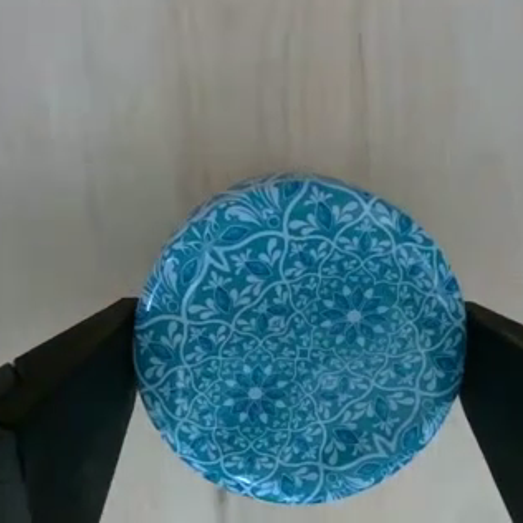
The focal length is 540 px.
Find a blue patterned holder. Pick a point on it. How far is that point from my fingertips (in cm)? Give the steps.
Where the fingertips would meet: pixel (294, 324), depth ≈ 11.0 cm
Blue patterned holder: pixel (300, 331), depth ≈ 9.4 cm
Ahead = object depth − fingertip depth = 9.4 − 11.0 = -1.6 cm
Right of the fingertips ≈ 0.0 cm
Down from the fingertips ≈ -0.1 cm
Total distance = √(ahead² + right² + down²) = √((-1.6)² + 0.0² + (-0.1)²) = 1.6 cm
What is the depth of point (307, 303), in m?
0.093
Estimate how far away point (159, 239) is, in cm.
13.0
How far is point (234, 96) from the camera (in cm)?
12.5
